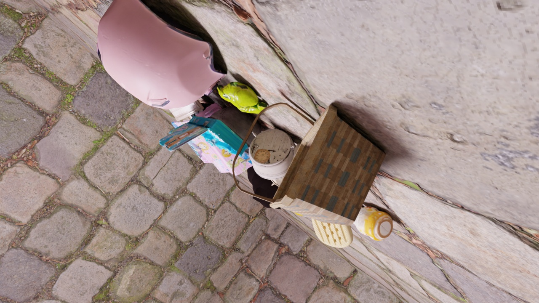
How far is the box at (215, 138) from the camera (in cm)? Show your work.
Opposite edges: (171, 123), (251, 123)
Real span ≈ 22.1 cm
Span in pixels = 251 − 171 = 80 px
Focal length ≈ 390 px
Depth = focal length × real span ÷ span in pixels = 390 × 22.1 ÷ 80 = 107.7 cm
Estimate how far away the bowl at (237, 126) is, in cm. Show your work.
Opposite edges: (216, 112), (253, 138)
Real span ≈ 11.0 cm
Span in pixels = √((253 − 216)² + (138 − 112)²) = 45 px
Depth = focal length × real span ÷ span in pixels = 390 × 11.0 ÷ 45 = 95.3 cm
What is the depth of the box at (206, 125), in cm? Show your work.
Opposite edges: (160, 139), (241, 143)
Real span ≈ 18.3 cm
Span in pixels = √((241 − 160)² + (143 − 139)²) = 81 px
Depth = focal length × real span ÷ span in pixels = 390 × 18.3 ÷ 81 = 88.1 cm
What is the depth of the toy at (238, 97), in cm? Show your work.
Opposite edges: (218, 85), (259, 112)
Real span ≈ 9.4 cm
Span in pixels = √((259 − 218)² + (112 − 85)²) = 49 px
Depth = focal length × real span ÷ span in pixels = 390 × 9.4 ÷ 49 = 74.8 cm
